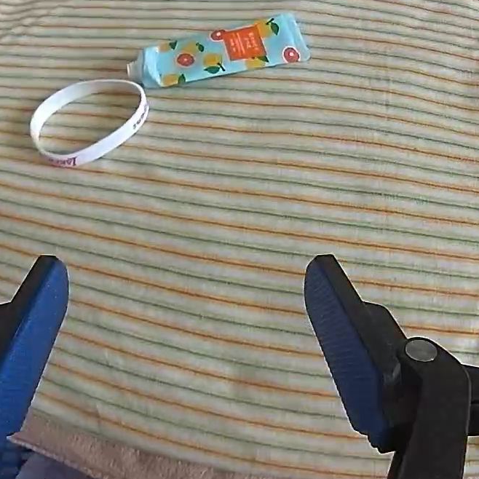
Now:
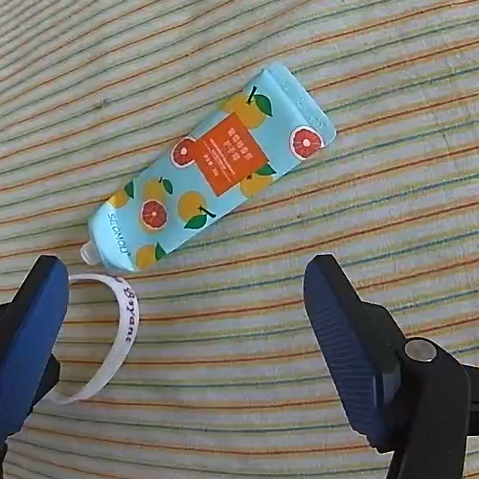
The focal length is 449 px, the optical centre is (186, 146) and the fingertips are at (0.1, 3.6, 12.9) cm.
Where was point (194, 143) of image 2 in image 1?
[226, 32]
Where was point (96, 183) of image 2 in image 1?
[148, 38]
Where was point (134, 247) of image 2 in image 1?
[165, 72]
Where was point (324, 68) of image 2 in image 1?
[314, 25]
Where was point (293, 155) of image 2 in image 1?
[281, 58]
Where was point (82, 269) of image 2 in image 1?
[120, 77]
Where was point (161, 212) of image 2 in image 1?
[191, 60]
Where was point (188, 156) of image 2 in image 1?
[220, 37]
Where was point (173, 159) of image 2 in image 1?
[210, 36]
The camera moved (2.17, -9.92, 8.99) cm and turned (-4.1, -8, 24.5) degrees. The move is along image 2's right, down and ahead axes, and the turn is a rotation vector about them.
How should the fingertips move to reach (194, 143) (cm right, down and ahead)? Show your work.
Match in image 1: (226, 32)
Lens distortion: small
Without the rotation = (226, 32) rotated by (4.1, 8, -24.5) degrees = (230, -24)
Parallax in y = -24 − 143 = -167 px
Pixels from centre = -24 − 146 = -170 px
Depth = (focal length × move down − pixels from centre × move ahead) / parallax = (449 × (-9.92) − (-170) × 8.99) / (-167) = (-4454.08 − (-1528.3)) / (-167) = -2925.78 / (-167) = 17.5 cm
Right of the camera = (x − centre x) × depth / focal length = (194 − 186) × 17.5 / 449 = 0.3 cm
Down from the camera = (y − centre y) × depth / focal length = (143 − 146) × 17.5 / 449 = -0.1 cm
Offset = (right, down, depth) − fingertips = (0.3, -0.1, 17.5) − (0.1, 3.6, 12.9) = (0.2, -3.7, 4.6) cm
Is that point where the fingertips would close? no
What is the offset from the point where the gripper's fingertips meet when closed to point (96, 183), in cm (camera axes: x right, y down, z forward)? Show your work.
Match in image 1: (148, 38)
Lens distortion: small
Without the rotation = (148, 38) rotated by (4.1, 8, -24.5) degrees = (160, 18)
Parallax in y = 18 − 183 = -165 px
Pixels from centre = 18 − 146 = -128 px
Depth = (focal length × move down − pixels from centre × move ahead) / parallax = (449 × (-9.92) − (-128) × 8.99) / (-165) = (-4454.08 − (-1150.72)) / (-165) = -3303.36 / (-165) = 20.0 cm
Right of the camera = (x − centre x) × depth / focal length = (96 − 186) × 20.0 / 449 = -4.0 cm
Down from the camera = (y − centre y) × depth / focal length = (183 − 146) × 20.0 / 449 = 1.6 cm
Offset = (right, down, depth) − fingertips = (-4.0, 1.6, 20.0) − (0.1, 3.6, 12.9) = (-4.1, -2.0, 7.1) cm
Is that point where the fingertips would close? no
